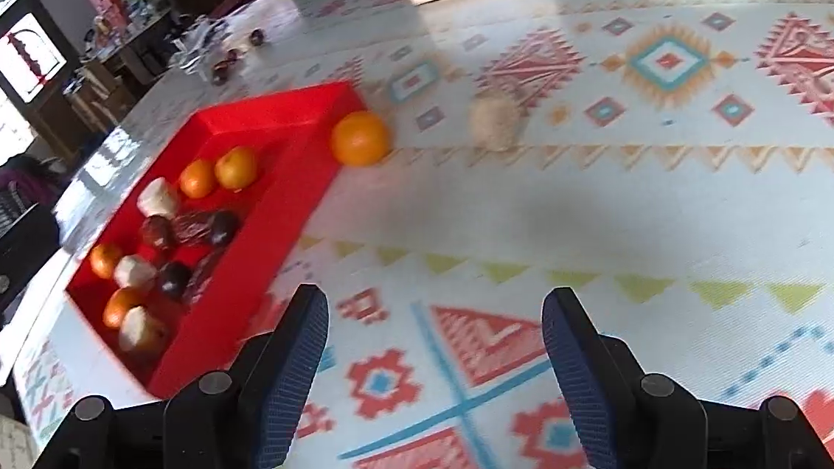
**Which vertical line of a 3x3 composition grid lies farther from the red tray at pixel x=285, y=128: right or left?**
Right.

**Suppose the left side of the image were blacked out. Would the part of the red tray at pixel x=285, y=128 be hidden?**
Yes.

